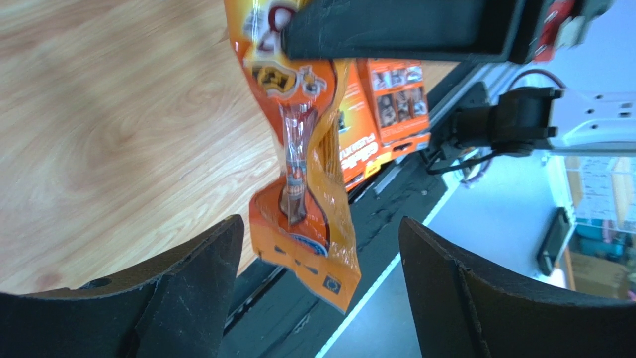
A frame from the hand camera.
How far is the point at (144,151) from where the picture was taken?
11.1 inches.
Seen from the camera, which is farther off, the point at (37,144) or the point at (189,314)?
The point at (37,144).
Please report the distance between the lens and the point at (6,158).
9.1 inches.
